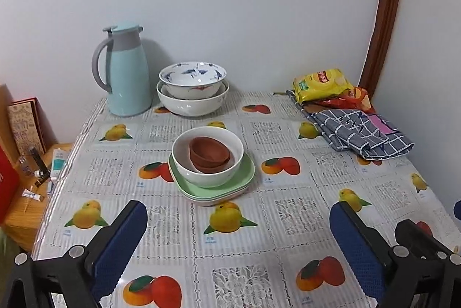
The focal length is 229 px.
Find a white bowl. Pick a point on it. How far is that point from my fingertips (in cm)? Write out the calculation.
Where the fingertips would meet: pixel (238, 198), depth ≈ 13.1 cm
White bowl: pixel (207, 180), depth ≈ 34.8 cm
Forward = object depth - fingertip depth = 34.8 - 13.1 = 21.7 cm
Right of the fingertips ≈ -4.7 cm
Down from the fingertips ≈ 2.8 cm
Distance = √(forward² + right² + down²) = √(21.7² + (-4.7)² + 2.8²) = 22.4 cm
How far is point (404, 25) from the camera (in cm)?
58.2
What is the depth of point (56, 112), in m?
0.632
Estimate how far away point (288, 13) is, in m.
0.630
